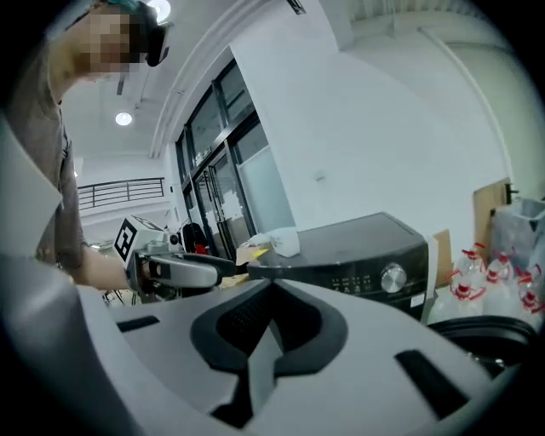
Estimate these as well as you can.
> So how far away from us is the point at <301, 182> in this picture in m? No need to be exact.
1.2
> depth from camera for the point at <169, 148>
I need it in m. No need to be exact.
3.3
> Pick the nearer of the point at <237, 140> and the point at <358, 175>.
point at <358, 175>
